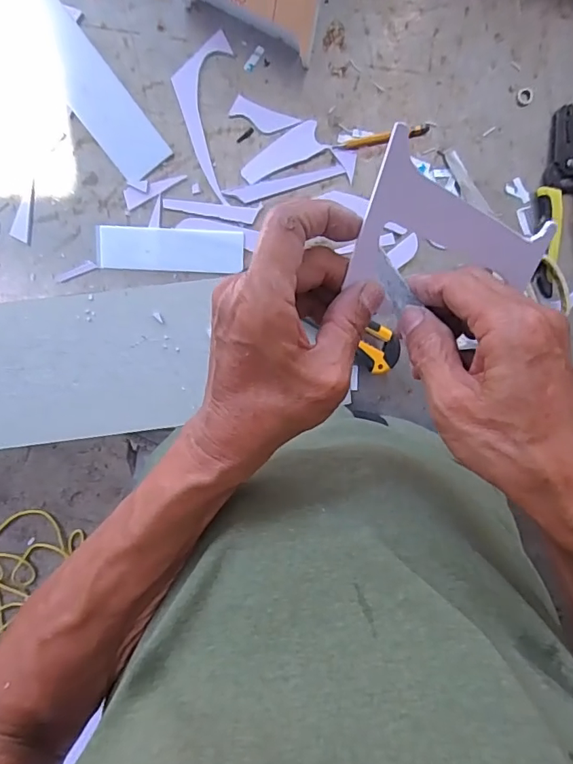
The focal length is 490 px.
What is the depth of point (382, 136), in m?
0.464
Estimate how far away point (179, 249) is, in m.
0.464
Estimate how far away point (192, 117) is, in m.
0.454
